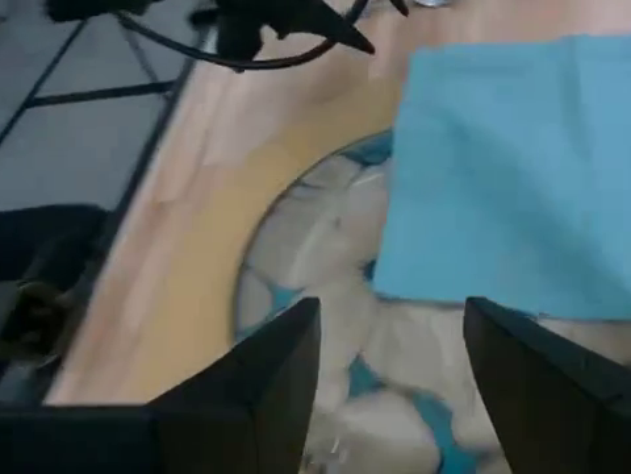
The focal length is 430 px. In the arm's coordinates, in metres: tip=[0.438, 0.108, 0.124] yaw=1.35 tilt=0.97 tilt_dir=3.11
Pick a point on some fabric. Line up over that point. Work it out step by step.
Fabric: pixel (579, 210)
Where the gripper would land: (439, 408)
Offset right in the image: about 0.081 m
Offset up in the image: about 0.086 m
Image right, in the arm's axes = (cos(yaw), sin(yaw)) = (cos(1.35), sin(1.35)) = (0.219, 0.976)
Image up, in the arm's axes = (-sin(yaw), cos(yaw)) = (-0.976, 0.219)
Move = offset right * image right + offset up * image up = 0.081 * (0.219, 0.976) + 0.086 * (-0.976, 0.219) = (-0.066, 0.098) m
Target = tip + move = (0.438, 0.108) + (-0.066, 0.098) = (0.372, 0.206) m
Distance to move = sqrt((-0.066)^2 + 0.098^2) = 0.118 m
Lined up before moving (within 0.02 m)? 0.118 >= 0.02, so no
